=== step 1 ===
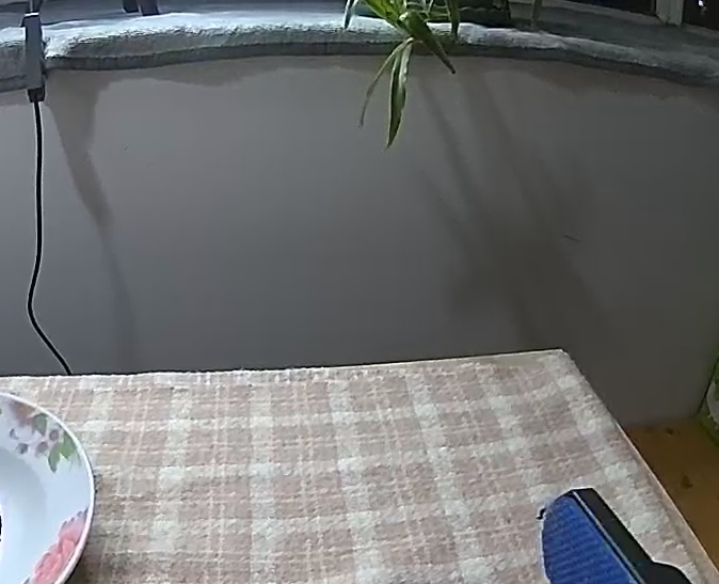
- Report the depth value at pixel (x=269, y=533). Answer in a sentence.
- Seen from the camera, pixel (x=269, y=533) lies at a depth of 29.3 centimeters.
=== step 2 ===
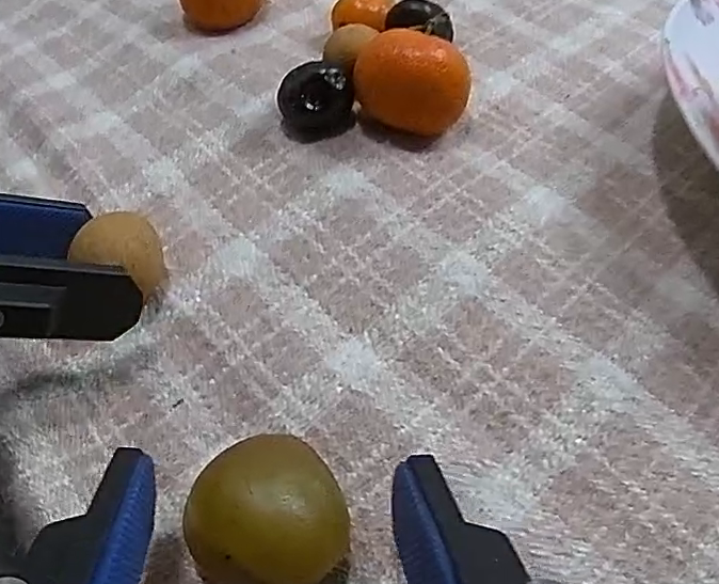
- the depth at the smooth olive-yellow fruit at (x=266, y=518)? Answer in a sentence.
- Looking through the camera, the smooth olive-yellow fruit at (x=266, y=518) is about 11.3 centimeters away.
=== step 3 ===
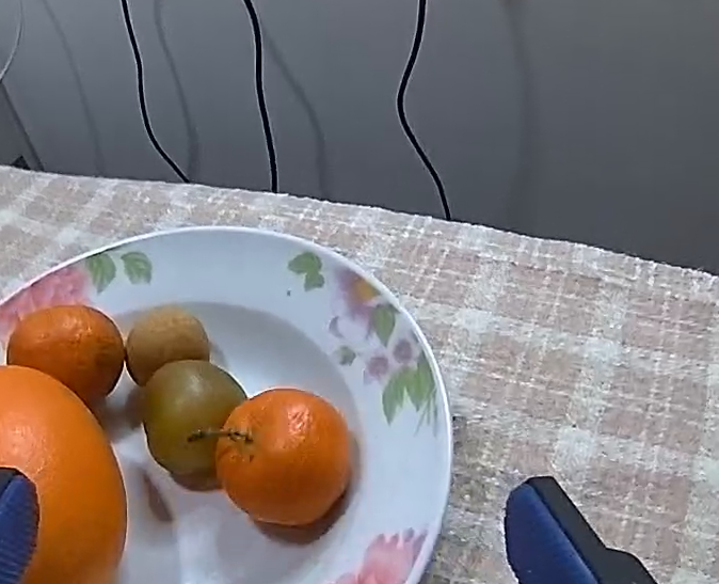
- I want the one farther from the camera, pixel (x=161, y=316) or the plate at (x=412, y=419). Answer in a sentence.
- Of pixel (x=161, y=316) and the plate at (x=412, y=419), the more remote from the camera is pixel (x=161, y=316).
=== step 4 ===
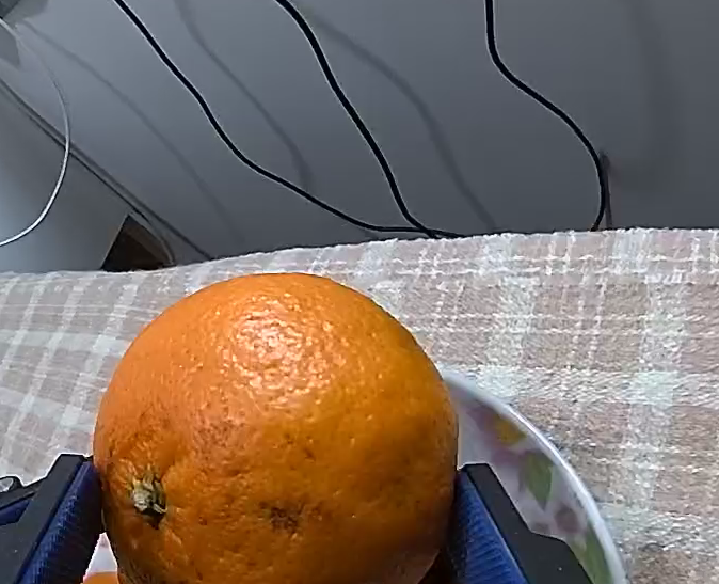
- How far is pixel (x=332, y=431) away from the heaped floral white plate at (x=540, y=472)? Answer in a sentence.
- The 3D distance between pixel (x=332, y=431) and the heaped floral white plate at (x=540, y=472) comes to 6.3 centimeters.
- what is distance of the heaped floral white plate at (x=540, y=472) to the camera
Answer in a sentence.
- The heaped floral white plate at (x=540, y=472) sits 13.7 centimeters from the camera.
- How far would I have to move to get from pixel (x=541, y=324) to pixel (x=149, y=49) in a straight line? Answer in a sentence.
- A straight line from pixel (x=541, y=324) to pixel (x=149, y=49) would be 36.1 centimeters long.
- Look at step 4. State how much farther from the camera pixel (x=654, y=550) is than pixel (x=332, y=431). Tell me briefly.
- Relative to pixel (x=332, y=431), pixel (x=654, y=550) is further back by 4.7 centimeters.
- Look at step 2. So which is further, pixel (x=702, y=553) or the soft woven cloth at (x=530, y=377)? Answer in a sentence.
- From the camera's viewpoint, the farther of pixel (x=702, y=553) and the soft woven cloth at (x=530, y=377) is the soft woven cloth at (x=530, y=377).
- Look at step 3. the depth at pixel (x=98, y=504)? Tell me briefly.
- The range from the camera to pixel (x=98, y=504) is 14.4 centimeters.
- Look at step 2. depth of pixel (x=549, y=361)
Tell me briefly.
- Looking through the camera, pixel (x=549, y=361) is about 15.9 centimeters away.
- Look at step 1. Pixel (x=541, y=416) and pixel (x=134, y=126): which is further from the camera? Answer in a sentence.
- From the camera's viewpoint, the farther of pixel (x=541, y=416) and pixel (x=134, y=126) is pixel (x=134, y=126).
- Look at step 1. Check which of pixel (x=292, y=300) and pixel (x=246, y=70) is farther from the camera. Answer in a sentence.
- Of pixel (x=292, y=300) and pixel (x=246, y=70), the more remote from the camera is pixel (x=292, y=300).
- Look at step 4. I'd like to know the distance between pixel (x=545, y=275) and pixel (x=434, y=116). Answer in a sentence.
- Pixel (x=434, y=116) lies at a distance from pixel (x=545, y=275) of about 24.8 centimeters.
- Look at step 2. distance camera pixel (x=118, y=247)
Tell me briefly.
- The camera sees pixel (x=118, y=247) at a depth of 16.2 centimeters.
